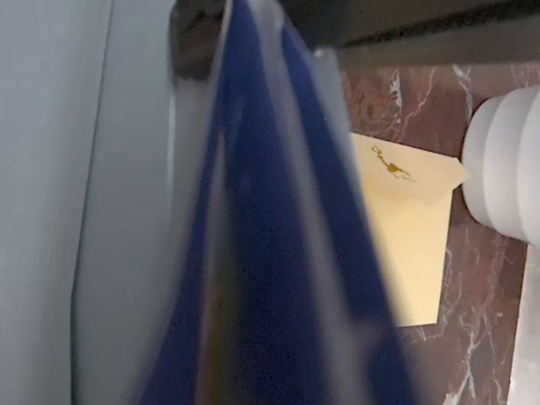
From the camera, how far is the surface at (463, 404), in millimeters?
around 476mm
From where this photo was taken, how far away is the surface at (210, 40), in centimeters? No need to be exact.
around 10cm
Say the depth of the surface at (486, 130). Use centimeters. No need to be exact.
around 42cm
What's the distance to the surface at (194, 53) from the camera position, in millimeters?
around 101mm
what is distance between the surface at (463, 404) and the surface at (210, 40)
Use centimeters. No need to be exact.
around 44cm
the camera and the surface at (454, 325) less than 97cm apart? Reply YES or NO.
YES
